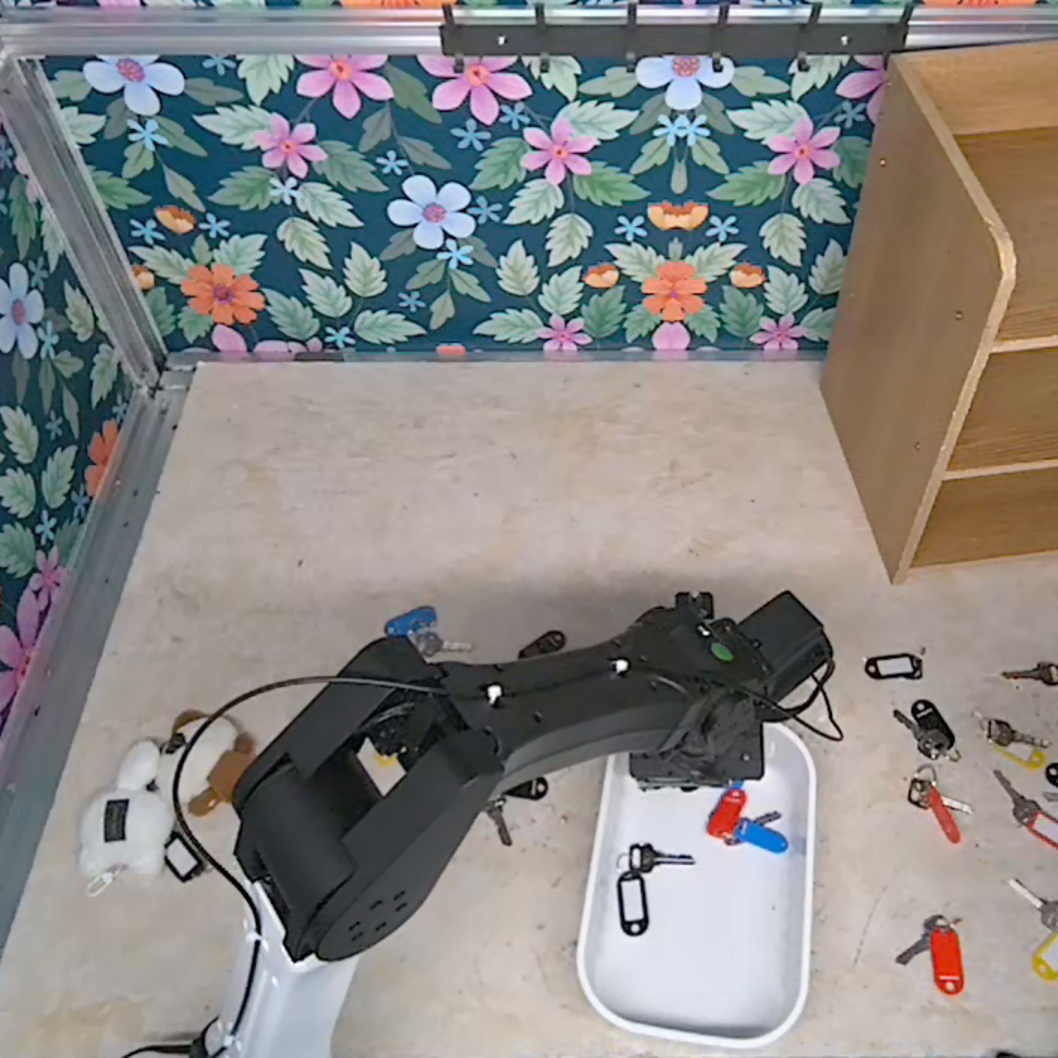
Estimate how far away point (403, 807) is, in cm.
49.1
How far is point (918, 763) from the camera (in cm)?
92.9
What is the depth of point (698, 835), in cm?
88.5
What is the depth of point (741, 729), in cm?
70.5
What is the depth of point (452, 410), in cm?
118.5
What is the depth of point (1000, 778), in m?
0.919
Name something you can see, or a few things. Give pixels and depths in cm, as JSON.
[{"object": "wooden shelf cabinet", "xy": [989, 376], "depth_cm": 82.3}, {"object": "red tag key", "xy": [940, 930], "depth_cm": 84.3}, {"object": "key with black ring tag", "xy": [933, 737], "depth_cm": 93.8}]
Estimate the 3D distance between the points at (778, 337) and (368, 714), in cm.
83.3
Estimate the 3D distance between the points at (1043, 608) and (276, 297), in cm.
85.6
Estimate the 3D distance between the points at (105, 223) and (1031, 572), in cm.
98.9
